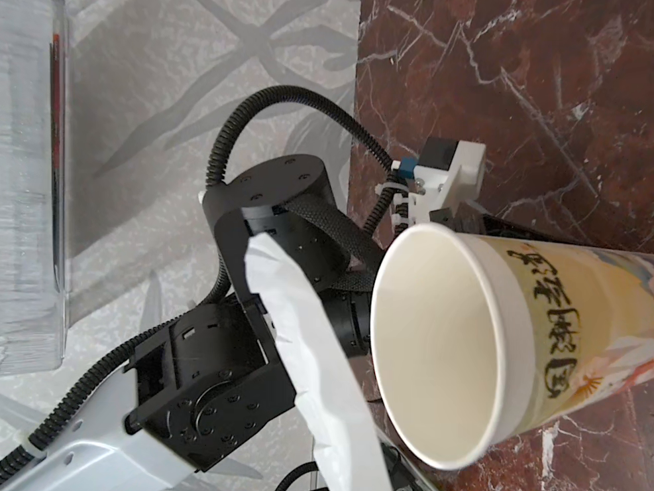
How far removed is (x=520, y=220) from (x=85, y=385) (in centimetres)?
31.1

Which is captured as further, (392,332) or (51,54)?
(51,54)

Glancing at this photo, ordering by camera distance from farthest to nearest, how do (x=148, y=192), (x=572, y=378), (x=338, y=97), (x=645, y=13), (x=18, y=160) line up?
(x=338, y=97)
(x=148, y=192)
(x=18, y=160)
(x=645, y=13)
(x=572, y=378)

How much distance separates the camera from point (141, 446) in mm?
251

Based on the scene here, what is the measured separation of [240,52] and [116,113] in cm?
16.7

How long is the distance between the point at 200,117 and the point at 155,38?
0.306ft

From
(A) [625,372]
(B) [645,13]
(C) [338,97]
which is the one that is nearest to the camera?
(A) [625,372]

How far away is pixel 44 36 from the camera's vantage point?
0.465 metres

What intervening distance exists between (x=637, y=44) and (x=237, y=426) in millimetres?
319

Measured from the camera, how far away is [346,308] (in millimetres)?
276

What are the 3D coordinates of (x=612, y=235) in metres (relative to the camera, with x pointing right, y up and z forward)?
(0.185, 0.006, 0.263)

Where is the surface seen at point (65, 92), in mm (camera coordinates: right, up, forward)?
(-246, 136, 491)

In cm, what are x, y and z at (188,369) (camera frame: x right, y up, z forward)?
(-7.3, -6.4, 25.8)

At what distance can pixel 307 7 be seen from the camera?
645mm

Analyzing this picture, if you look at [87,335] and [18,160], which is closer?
[18,160]

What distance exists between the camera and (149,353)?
285 millimetres

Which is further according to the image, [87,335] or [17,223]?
[87,335]

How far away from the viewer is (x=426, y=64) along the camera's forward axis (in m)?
0.462

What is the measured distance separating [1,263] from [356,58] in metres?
0.485

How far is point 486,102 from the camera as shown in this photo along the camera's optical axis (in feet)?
1.239

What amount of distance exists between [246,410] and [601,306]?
0.632 feet

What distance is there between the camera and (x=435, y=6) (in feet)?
1.467

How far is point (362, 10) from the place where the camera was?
59.5 cm
